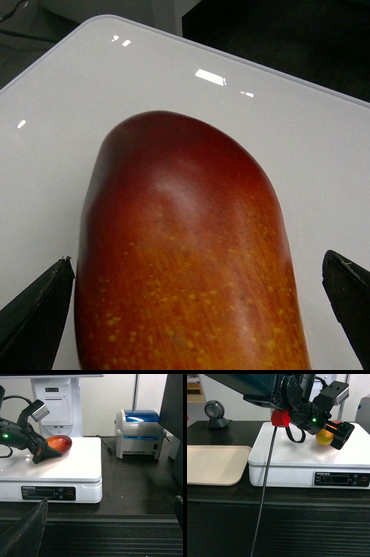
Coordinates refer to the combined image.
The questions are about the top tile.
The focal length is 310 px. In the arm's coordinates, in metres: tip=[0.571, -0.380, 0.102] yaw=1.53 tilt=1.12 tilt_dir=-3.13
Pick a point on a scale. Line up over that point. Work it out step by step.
Scale: pixel (7, 192)
Spot straight below the gripper: (196, 261)
Offset right in the image ~ -0.105 m
Offset up in the image ~ 0.061 m
Image right, in the arm's axes = (cos(yaw), sin(yaw)) = (cos(1.53), sin(1.53)) = (0.041, 0.999)
Image up, in the arm's axes = (-sin(yaw), cos(yaw)) = (-0.999, 0.041)
Move = offset right * image right + offset up * image up = -0.105 * (0.041, 0.999) + 0.061 * (-0.999, 0.041) = (-0.065, -0.102) m
Goal = tip + move = (0.571, -0.380) + (-0.065, -0.102) = (0.506, -0.482) m
Distance to move = sqrt((-0.065)**2 + (-0.102)**2) = 0.121 m
Lined up before the move (within 0.02 m)? 0.121 >= 0.02, so no
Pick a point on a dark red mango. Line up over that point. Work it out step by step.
Dark red mango: pixel (183, 254)
Spot straight below the gripper: (196, 261)
Offset right in the image ~ -0.002 m
Offset up in the image ~ -0.010 m, ignoring height (the point only appears above the landing spot because of the viewpoint)
Image right, in the arm's axes = (cos(yaw), sin(yaw)) = (cos(1.53), sin(1.53)) = (0.041, 0.999)
Image up, in the arm's axes = (-sin(yaw), cos(yaw)) = (-0.999, 0.041)
Move = offset right * image right + offset up * image up = -0.002 * (0.041, 0.999) + (-0.010) * (-0.999, 0.041) = (0.010, -0.002) m
Goal = tip + move = (0.571, -0.380) + (0.010, -0.002) = (0.581, -0.382) m
Distance to move = sqrt(0.010**2 + (-0.002)**2) = 0.010 m
Lined up before the move (within 0.02 m)? 0.010 < 0.02, so yes
